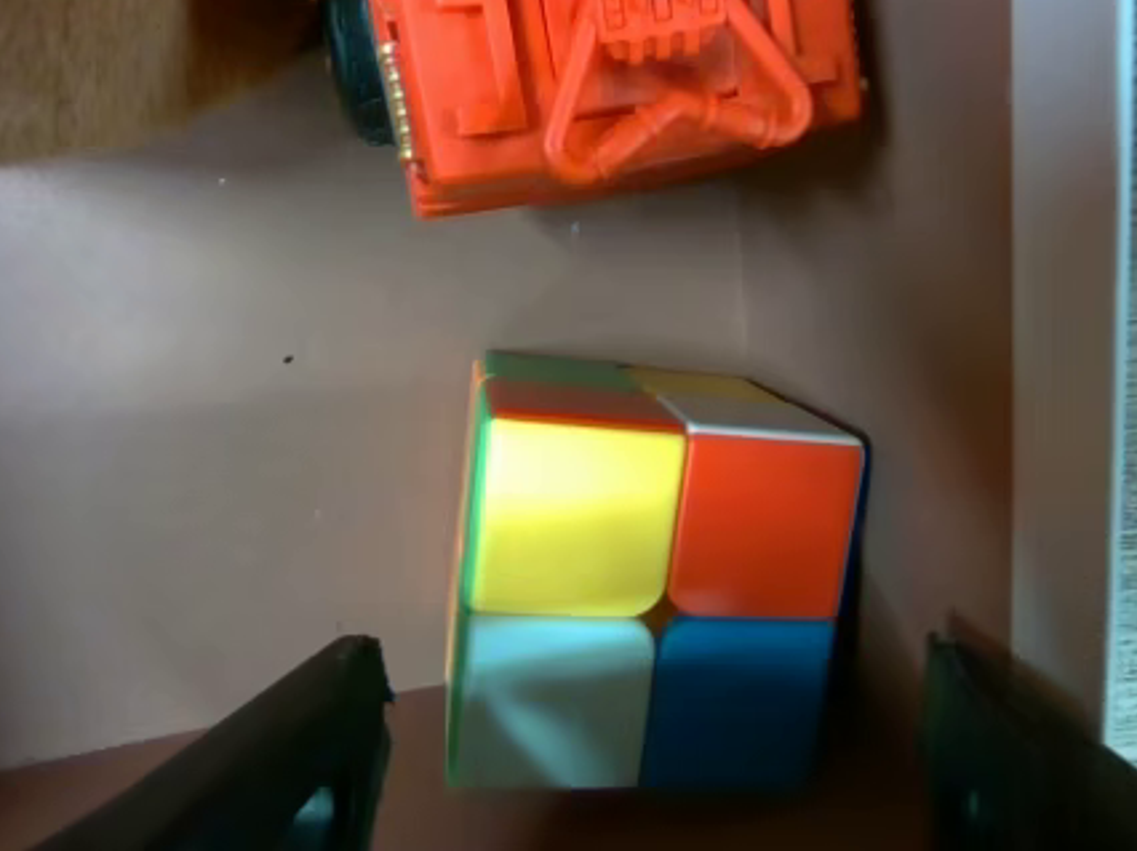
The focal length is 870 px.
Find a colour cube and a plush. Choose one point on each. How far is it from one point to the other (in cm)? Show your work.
Colour cube: at (660, 502), depth: about 10.3 cm
Plush: at (36, 22), depth: about 7.9 cm
Offset in the image plane: about 7.5 cm
Depth offset = 10.3 - 7.9 = 2.4 cm
Distance = sqrt(offset in the image plane^2 + depth offset^2) = sqrt(7.5^2 + 2.4^2) = 7.9 cm
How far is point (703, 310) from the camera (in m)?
0.158
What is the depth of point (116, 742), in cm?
14.6
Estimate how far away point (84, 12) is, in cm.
8.2
